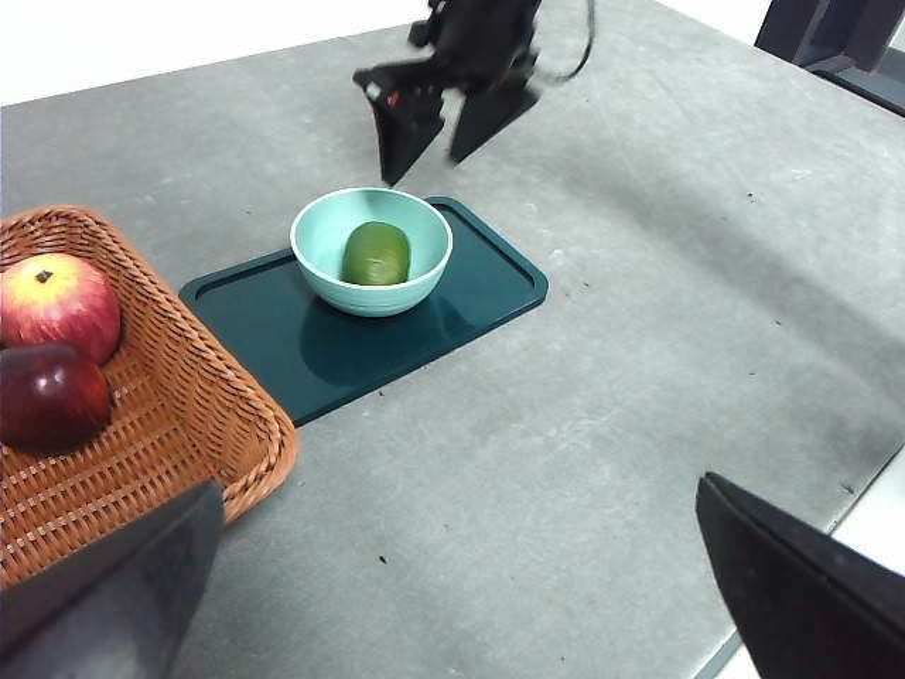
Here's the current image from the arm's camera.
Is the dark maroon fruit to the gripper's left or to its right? left
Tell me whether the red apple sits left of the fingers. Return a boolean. true
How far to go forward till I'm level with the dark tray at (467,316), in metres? 0.381 m
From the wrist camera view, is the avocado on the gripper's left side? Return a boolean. true
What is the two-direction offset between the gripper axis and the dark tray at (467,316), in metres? 0.002 m to the right, 0.090 m down
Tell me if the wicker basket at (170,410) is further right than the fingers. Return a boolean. false
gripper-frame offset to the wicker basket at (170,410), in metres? 0.190 m to the left, 0.118 m down, 0.269 m forward
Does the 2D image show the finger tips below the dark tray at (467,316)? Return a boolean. true
